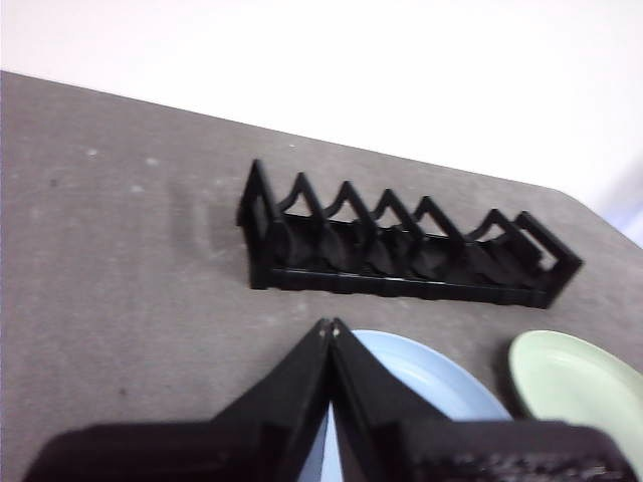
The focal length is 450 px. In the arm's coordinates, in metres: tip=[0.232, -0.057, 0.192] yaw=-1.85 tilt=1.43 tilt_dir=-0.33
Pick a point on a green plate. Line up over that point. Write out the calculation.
Green plate: at (578, 387)
Going straight down, the gripper lands: below the picture
Offset right in the picture ≈ 0.334 m
Offset up in the picture ≈ 0.236 m
Picture right, in the arm's axes = (cos(yaw), sin(yaw)) = (cos(-1.85), sin(-1.85)) = (-0.276, -0.961)
Picture up, in the arm's axes = (-sin(yaw), cos(yaw)) = (0.961, -0.276)
Move = offset right * picture right + offset up * picture up = 0.334 * (-0.276, -0.961) + 0.236 * (0.961, -0.276) = (0.135, -0.386) m
Target = tip + move = (0.232, -0.057) + (0.135, -0.386) = (0.367, -0.443) m
Length of the move = sqrt(0.135^2 + (-0.386)^2) = 0.409 m
Lined up before the move (within 0.02 m)? 0.409 >= 0.02, so no
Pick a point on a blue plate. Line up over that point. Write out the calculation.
Blue plate: at (421, 383)
Going straight down, the gripper lands: below the picture
Offset right in the picture ≈ 0.143 m
Offset up in the picture ≈ 0.177 m
Picture right, in the arm's axes = (cos(yaw), sin(yaw)) = (cos(-1.85), sin(-1.85)) = (-0.276, -0.961)
Picture up, in the arm's axes = (-sin(yaw), cos(yaw)) = (0.961, -0.276)
Move = offset right * picture right + offset up * picture up = 0.143 * (-0.276, -0.961) + 0.177 * (0.961, -0.276) = (0.131, -0.186) m
Target = tip + move = (0.232, -0.057) + (0.131, -0.186) = (0.363, -0.243) m
Length of the move = sqrt(0.131^2 + (-0.186)^2) = 0.228 m
Lined up before the move (within 0.02 m)? 0.228 >= 0.02, so no
